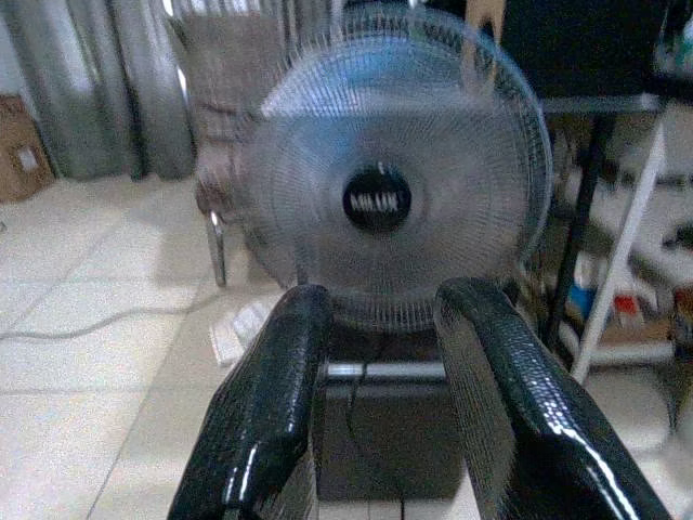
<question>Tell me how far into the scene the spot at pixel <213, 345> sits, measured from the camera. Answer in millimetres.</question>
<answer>1236 millimetres</answer>
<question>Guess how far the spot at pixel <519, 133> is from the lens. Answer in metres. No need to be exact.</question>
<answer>0.59 metres</answer>
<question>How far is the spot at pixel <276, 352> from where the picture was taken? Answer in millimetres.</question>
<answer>69 millimetres</answer>
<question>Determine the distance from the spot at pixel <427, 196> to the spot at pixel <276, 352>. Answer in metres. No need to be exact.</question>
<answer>0.55 metres</answer>
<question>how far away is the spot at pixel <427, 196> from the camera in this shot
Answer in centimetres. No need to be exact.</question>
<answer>60 centimetres</answer>
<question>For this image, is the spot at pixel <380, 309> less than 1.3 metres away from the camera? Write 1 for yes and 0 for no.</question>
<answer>1</answer>
